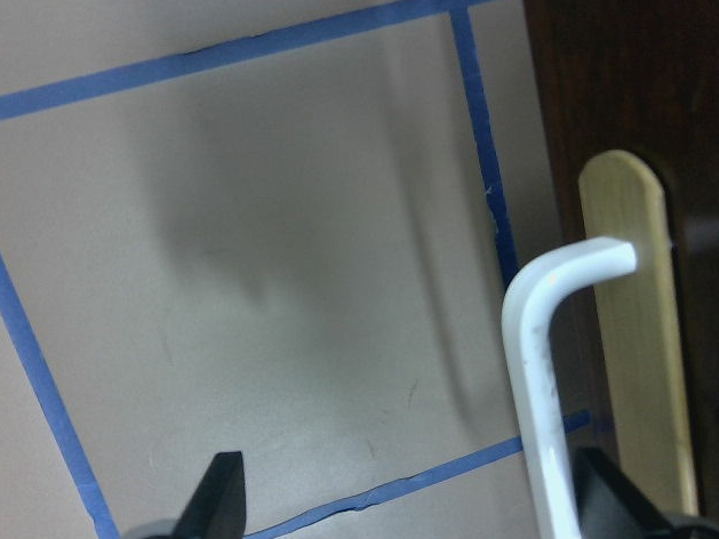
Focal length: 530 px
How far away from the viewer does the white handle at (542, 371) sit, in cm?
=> About 16.8 cm from the camera.
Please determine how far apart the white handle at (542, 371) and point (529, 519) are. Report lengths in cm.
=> Best guess: 19.5 cm.
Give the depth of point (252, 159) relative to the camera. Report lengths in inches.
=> It's roughly 10.0 in from the lens.
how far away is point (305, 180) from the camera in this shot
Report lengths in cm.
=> About 26.0 cm from the camera.
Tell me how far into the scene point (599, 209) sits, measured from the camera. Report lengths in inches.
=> Approximately 6.6 in.
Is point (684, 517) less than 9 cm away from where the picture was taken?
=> No.
